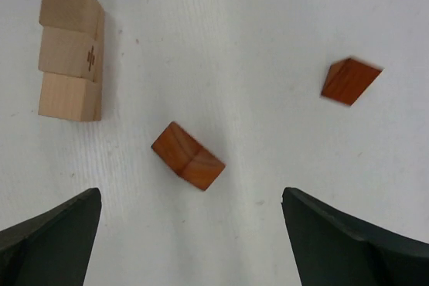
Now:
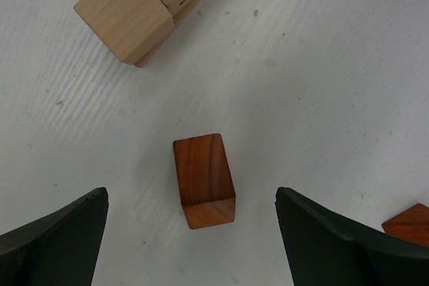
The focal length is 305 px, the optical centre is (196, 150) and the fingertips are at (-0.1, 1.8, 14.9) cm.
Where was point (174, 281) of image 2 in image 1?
[221, 232]
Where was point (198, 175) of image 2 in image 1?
[175, 152]
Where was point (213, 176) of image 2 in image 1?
[184, 146]
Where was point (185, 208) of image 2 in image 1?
[181, 176]
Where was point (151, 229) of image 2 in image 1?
[178, 209]
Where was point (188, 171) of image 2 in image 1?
[169, 155]
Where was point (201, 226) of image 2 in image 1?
[209, 184]
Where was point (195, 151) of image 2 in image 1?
[165, 141]
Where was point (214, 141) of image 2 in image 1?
[172, 127]
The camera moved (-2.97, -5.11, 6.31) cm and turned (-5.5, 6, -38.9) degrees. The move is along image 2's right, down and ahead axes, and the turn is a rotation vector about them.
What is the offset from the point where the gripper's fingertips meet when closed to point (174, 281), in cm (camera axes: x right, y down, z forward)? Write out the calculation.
Same point in image 1: (221, 232)
Lens distortion: small
With the camera's turn undone = (221, 232) rotated by (5.5, -6, 38.9) degrees = (145, 191)
Disparity in y = 191 − 281 = -90 px
Pixels from centre = 191 − 150 = 41 px
Depth = (focal length × move down − pixels from centre × move ahead) ÷ disparity = (305 × (-5.11) − 41 × 6.31) ÷ (-90) = (-1558.55 − 258.71) ÷ (-90) = -1817.26 ÷ (-90) = 20.2 cm
Right of the camera = (x − centre x) × depth ÷ focal length = (174 − 196) × 20.2 ÷ 305 = -1.5 cm
Down from the camera = (y − centre y) × depth ÷ focal length = (281 − 150) × 20.2 ÷ 305 = 8.7 cm
Offset = (right, down, depth) − fingertips = (-1.5, 8.7, 20.2) − (-0.1, 1.8, 14.9) = (-1.4, 6.9, 5.3) cm
If I closed now, would that point be between the fingertips? no
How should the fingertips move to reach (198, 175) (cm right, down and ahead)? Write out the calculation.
Same point in image 1: (175, 152)
Lens distortion: small
With the camera's turn undone = (175, 152) rotated by (5.5, -6, 38.9) degrees = (158, 100)
Disparity in y = 100 − 175 = -75 px
Pixels from centre = 100 − 150 = -50 px
Depth = (focal length × move down − pixels from centre × move ahead) ÷ disparity = (305 × (-5.11) − (-50) × 6.31) ÷ (-75) = (-1558.55 − (-315.5)) ÷ (-75) = -1243.05 ÷ (-75) = 16.6 cm
Right of the camera = (x − centre x) × depth ÷ focal length = (198 − 196) × 16.6 ÷ 305 = 0.1 cm
Down from the camera = (y − centre y) × depth ÷ focal length = (175 − 150) × 16.6 ÷ 305 = 1.4 cm
Offset = (right, down, depth) − fingertips = (0.1, 1.4, 16.6) − (-0.1, 1.8, 14.9) = (0.2, -0.4, 1.7) cm
If I closed now, would that point be between the fingertips? maybe
